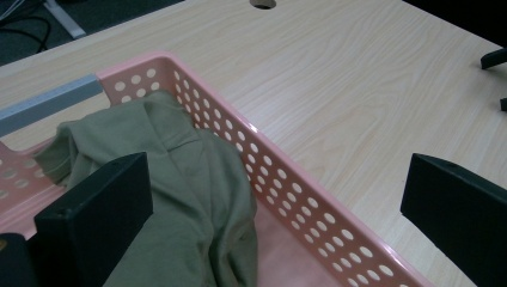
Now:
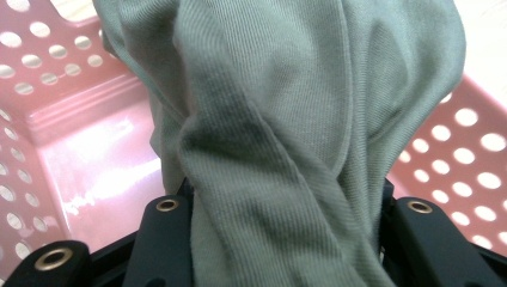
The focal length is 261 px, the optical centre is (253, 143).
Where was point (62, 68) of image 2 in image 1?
[12, 185]
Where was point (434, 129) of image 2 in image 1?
[287, 193]
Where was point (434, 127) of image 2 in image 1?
[287, 191]
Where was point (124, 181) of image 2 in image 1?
hidden
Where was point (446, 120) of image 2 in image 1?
[290, 187]
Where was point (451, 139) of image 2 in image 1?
[296, 199]
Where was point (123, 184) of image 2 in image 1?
hidden
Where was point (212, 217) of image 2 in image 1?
out of view
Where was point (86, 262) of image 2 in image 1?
on the gripper
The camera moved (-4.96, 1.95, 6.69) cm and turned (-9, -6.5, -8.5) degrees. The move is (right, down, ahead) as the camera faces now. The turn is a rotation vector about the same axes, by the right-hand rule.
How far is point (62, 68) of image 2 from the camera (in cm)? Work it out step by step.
Same point in image 1: (12, 185)
Lens distortion: small
Corrected for the turn = (12, 185) rotated by (9, 6.5, 8.5) degrees = (62, 111)
Disparity in y = 111 - 68 = 43 px
Pixels from centre = 111 - 143 = -32 px
Depth = (focal length * move down - pixels from centre * move ahead) / disparity = (261 * 1.95 - (-32) * 6.69) / 43 = (508.95 - (-214.08)) / 43 = 723.03 / 43 = 16.8 cm
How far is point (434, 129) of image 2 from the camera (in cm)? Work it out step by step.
Same point in image 1: (287, 193)
Lens distortion: small
Corrected for the turn = (287, 193) rotated by (9, 6.5, 8.5) degrees = (312, 159)
Disparity in x = 312 - 434 = -122 px
Pixels from centre = 312 - 253 = 59 px
Depth = (focal length * move right - pixels from centre * move ahead) / disparity = (261 * (-4.96) - 59 * 6.69) / (-122) = (-1294.56 - 394.71) / (-122) = -1689.27 / (-122) = 13.8 cm
